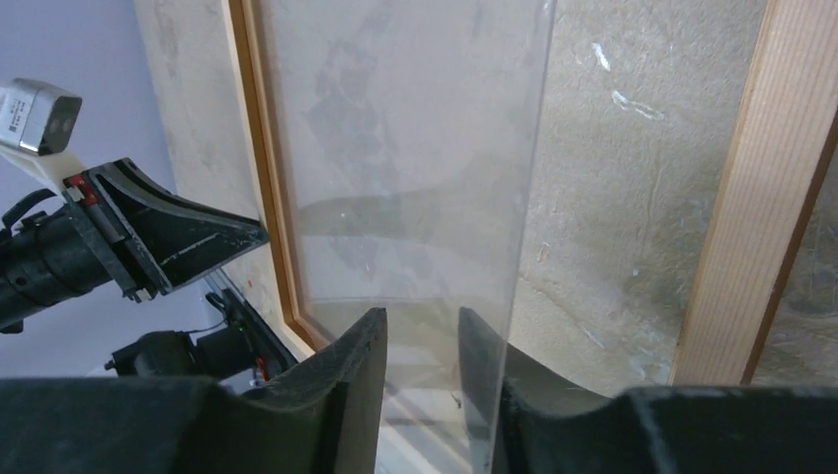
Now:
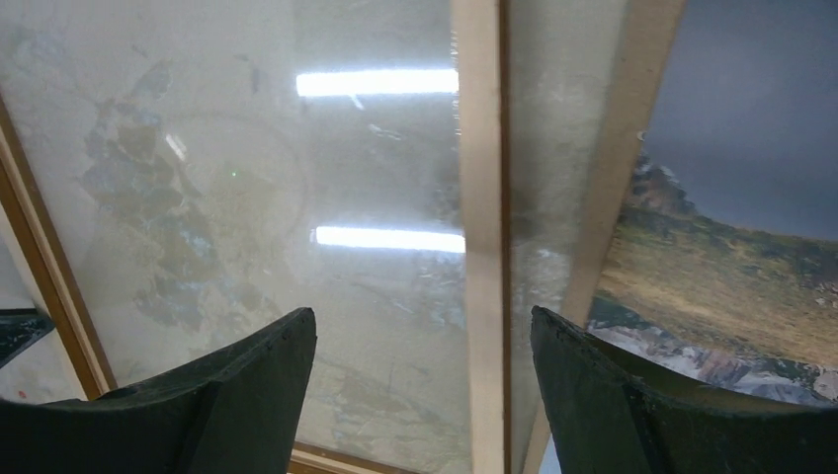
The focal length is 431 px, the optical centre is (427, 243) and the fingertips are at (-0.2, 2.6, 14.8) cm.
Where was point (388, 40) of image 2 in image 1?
out of view
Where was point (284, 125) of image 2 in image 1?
[499, 79]
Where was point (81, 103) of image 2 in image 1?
[318, 41]
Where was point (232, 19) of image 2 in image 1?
out of view
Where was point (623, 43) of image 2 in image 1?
out of view
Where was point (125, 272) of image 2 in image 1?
[325, 207]
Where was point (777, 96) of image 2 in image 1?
out of view
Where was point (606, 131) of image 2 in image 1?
out of view
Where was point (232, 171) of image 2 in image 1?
[431, 127]
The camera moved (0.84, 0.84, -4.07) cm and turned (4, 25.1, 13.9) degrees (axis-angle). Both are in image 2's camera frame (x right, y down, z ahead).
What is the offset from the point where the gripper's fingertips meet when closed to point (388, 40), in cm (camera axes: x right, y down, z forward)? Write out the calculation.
In image 1: out of view, so can't triangulate
Depth ≈ 17.0 cm
Right of the camera = (x − centre x) × depth ÷ focal length = (388 − 427) × 17.0 ÷ 431 = -1.5 cm
Down from the camera = (y − centre y) × depth ÷ focal length = (40 − 243) × 17.0 ÷ 431 = -8.0 cm
Offset = (right, down, depth) − fingertips = (-1.5, -8.0, 17.0) − (-0.2, 2.6, 14.8) = (-1.3, -10.6, 2.2) cm
Between the fingers? no
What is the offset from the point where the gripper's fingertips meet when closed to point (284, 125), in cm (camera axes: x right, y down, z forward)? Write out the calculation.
In image 1: (499, 79)
Lens distortion: small, but the point shifts too little to triangulate reliably
Depth ≈ 20.1 cm
Right of the camera = (x − centre x) × depth ÷ focal length = (284 − 427) × 20.1 ÷ 431 = -6.7 cm
Down from the camera = (y − centre y) × depth ÷ focal length = (125 − 243) × 20.1 ÷ 431 = -5.5 cm
Offset = (right, down, depth) − fingertips = (-6.7, -5.5, 20.1) − (-0.2, 2.6, 14.8) = (-6.5, -8.1, 5.3) cm
Between the fingers? no
